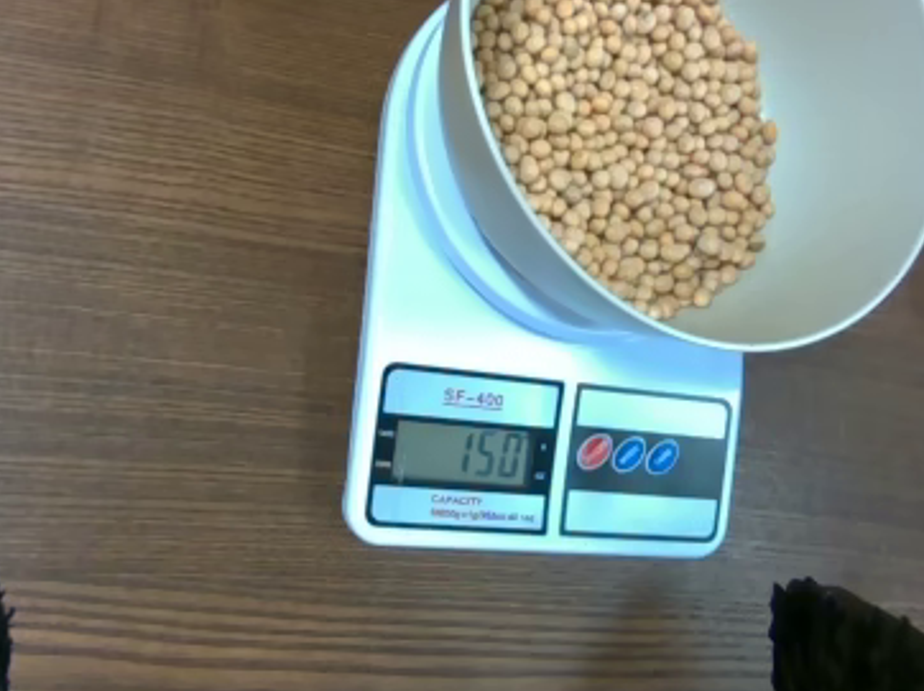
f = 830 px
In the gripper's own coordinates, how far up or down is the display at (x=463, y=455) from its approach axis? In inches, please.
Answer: 3.7 inches down
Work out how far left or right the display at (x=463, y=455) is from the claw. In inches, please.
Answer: 0.7 inches to the right
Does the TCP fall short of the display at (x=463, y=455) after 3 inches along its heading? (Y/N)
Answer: Y
